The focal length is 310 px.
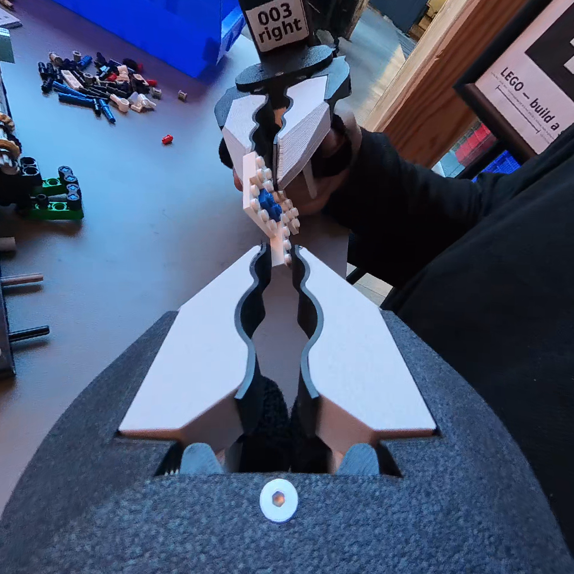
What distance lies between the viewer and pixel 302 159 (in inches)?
6.18

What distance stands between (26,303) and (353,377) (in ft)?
0.575

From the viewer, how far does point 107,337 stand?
0.170m

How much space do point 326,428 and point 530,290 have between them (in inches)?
8.54

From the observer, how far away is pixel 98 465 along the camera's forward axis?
58 mm

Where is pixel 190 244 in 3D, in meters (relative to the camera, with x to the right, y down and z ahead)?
(-0.072, -0.032, 0.231)

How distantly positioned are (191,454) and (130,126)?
0.299 meters

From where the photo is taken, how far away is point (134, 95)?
0.943ft

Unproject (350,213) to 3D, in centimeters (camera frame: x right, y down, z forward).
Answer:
(6.6, -7.7, 32.9)

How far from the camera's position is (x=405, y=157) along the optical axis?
76.1 cm

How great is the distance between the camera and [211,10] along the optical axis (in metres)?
0.309

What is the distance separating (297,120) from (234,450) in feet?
0.580

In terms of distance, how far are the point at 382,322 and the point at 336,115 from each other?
0.643 ft

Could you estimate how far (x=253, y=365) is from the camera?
0.256 ft

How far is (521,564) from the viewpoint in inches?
1.74

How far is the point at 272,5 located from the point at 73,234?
0.665 ft

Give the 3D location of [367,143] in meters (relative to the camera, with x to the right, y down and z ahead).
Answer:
(0.076, -0.136, 0.296)

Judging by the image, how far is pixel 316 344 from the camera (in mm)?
84
